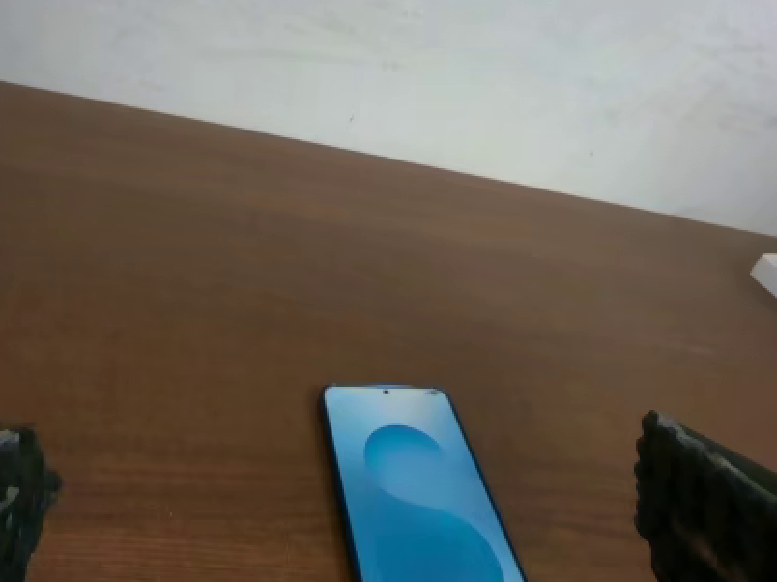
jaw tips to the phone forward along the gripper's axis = 12 cm
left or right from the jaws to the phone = right
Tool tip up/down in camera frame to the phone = down
